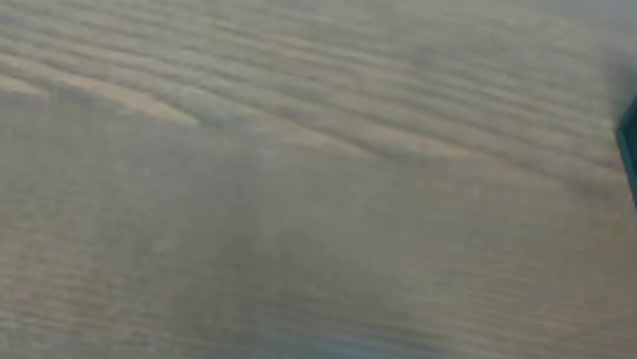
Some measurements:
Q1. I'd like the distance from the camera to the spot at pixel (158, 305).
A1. About 0.262m

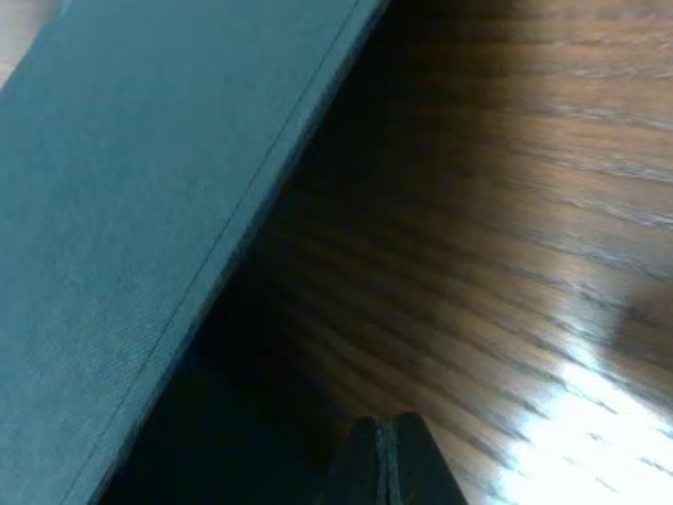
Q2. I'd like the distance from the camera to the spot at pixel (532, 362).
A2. About 0.115m

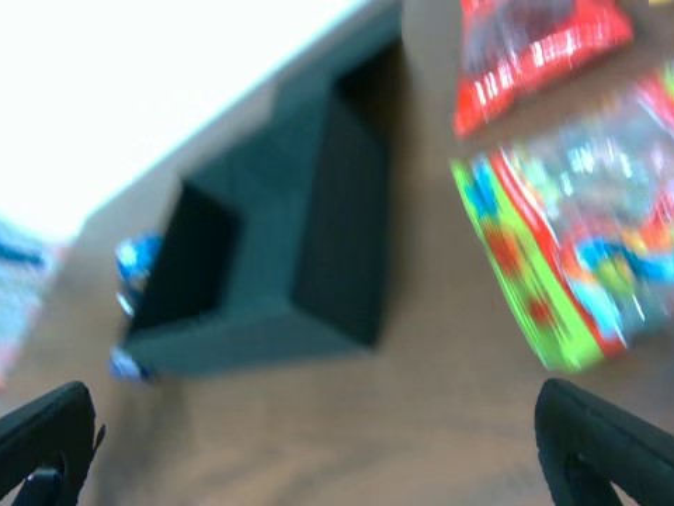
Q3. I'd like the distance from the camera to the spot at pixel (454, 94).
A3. About 0.360m

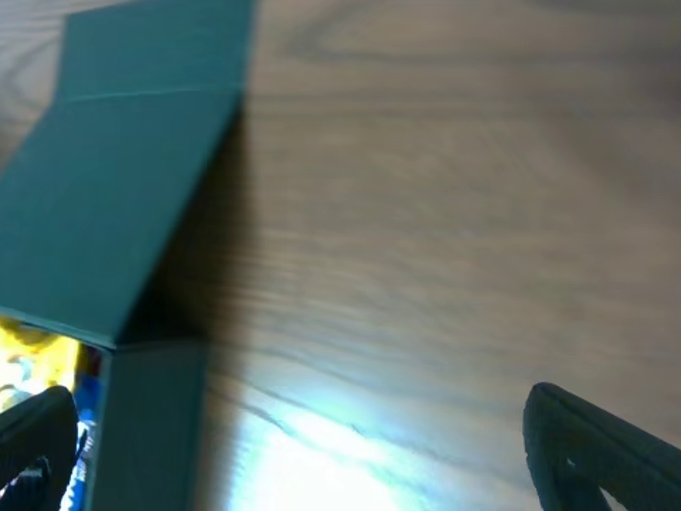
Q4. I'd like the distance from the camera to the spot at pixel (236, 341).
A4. About 0.286m

